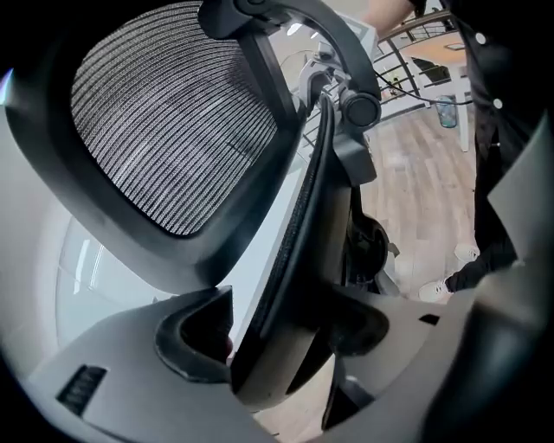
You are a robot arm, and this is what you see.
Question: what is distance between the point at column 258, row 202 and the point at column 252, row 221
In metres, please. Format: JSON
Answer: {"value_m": 0.024}

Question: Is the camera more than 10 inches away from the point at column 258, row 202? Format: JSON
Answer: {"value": false}

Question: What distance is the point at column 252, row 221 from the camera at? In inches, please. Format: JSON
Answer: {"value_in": 5.7}

